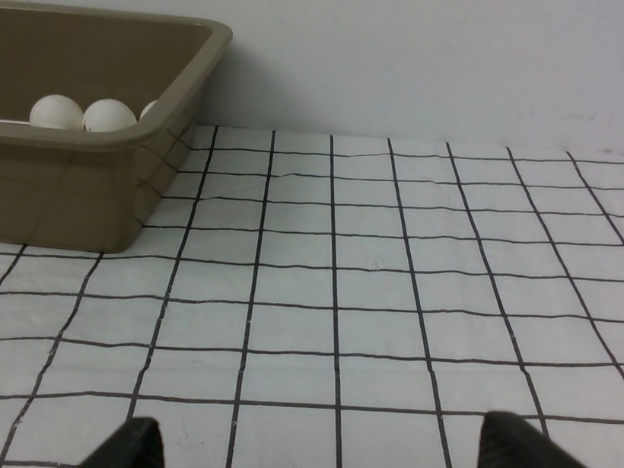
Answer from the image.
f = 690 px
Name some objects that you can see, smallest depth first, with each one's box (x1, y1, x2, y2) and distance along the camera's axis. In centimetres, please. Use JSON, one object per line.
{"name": "white ball", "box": [84, 99, 137, 132], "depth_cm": 50.9}
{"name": "white ball", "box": [30, 95, 83, 131], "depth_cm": 51.0}

